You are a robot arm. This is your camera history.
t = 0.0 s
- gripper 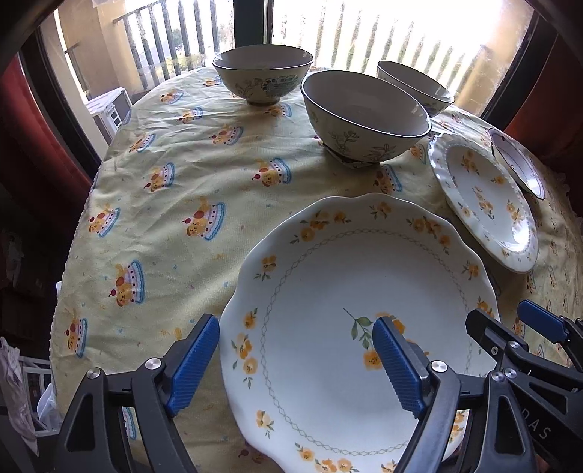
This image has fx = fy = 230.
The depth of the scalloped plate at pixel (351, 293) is 15.7 centimetres.
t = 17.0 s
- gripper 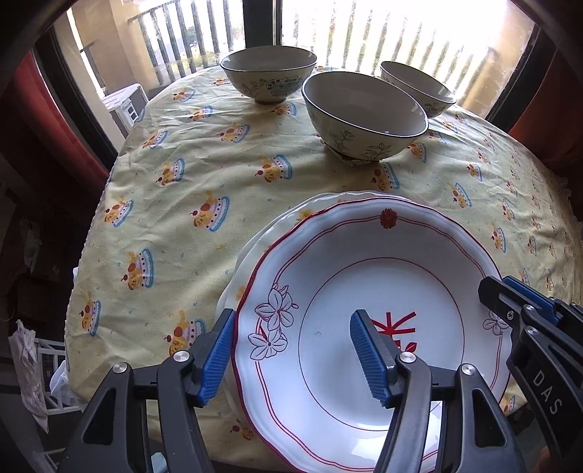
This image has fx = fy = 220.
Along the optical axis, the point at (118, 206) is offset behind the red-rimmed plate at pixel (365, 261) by 5.3 centimetres.
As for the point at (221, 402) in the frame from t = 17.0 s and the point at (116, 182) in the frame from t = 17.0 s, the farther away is the point at (116, 182) in the frame from t = 17.0 s.
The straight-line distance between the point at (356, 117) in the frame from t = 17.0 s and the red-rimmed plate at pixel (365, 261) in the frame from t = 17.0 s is 17.2 centimetres.
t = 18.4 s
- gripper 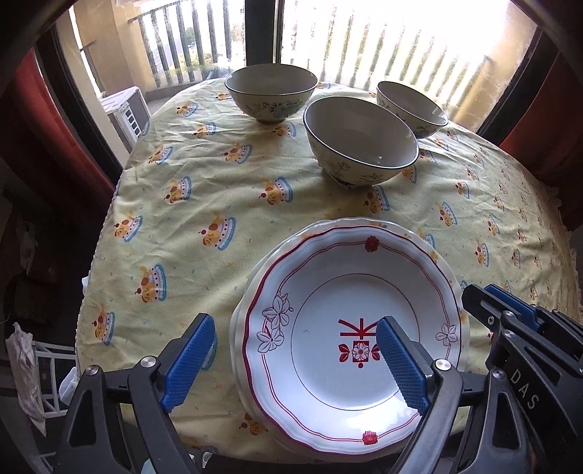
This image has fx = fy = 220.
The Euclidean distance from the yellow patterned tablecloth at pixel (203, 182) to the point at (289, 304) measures 17.5 centimetres.
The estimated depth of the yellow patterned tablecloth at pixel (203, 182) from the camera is 23.6 centimetres.
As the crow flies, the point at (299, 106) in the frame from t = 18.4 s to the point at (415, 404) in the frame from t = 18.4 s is 31.6 centimetres.
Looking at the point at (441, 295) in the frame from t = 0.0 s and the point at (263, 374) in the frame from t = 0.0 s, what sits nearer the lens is the point at (263, 374) in the frame from t = 0.0 s.
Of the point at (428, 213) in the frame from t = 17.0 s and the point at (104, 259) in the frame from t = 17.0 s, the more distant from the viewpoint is the point at (104, 259) in the frame from t = 17.0 s.
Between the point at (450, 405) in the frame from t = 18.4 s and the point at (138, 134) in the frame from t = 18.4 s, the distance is 163.7 centimetres.
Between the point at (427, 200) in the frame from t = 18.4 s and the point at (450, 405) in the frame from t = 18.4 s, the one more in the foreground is the point at (450, 405) in the frame from t = 18.4 s.
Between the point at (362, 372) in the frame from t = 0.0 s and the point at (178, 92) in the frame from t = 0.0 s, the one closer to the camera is the point at (362, 372) in the frame from t = 0.0 s.
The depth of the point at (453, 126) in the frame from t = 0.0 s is 31.5 centimetres.
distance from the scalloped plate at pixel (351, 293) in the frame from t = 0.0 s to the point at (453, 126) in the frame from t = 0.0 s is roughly 39.1 centimetres
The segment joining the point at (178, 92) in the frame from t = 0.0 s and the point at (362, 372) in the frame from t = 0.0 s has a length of 42.7 centimetres.
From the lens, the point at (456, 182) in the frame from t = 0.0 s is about 22.6 centimetres away.
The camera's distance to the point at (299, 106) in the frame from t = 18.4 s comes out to 24.9 centimetres.
